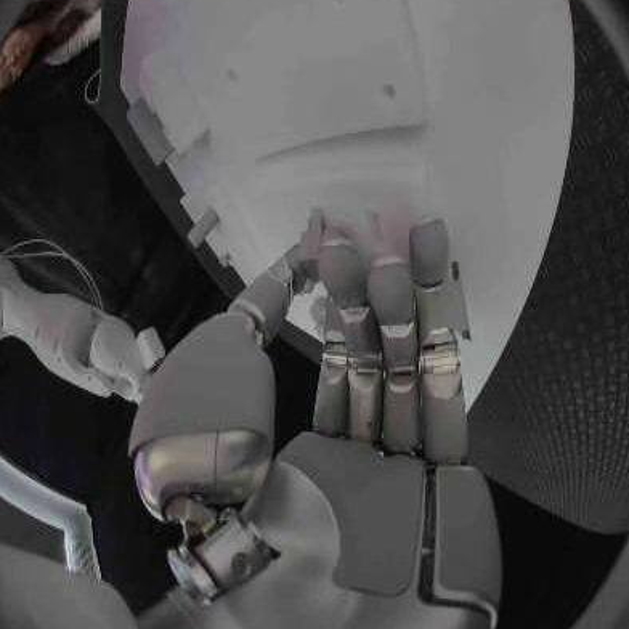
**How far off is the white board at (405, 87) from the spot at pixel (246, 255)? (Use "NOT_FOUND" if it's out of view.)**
Looks like 225 mm.

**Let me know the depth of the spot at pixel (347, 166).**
The spot at pixel (347, 166) sits about 95 mm away.

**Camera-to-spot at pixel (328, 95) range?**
Approximately 69 mm.

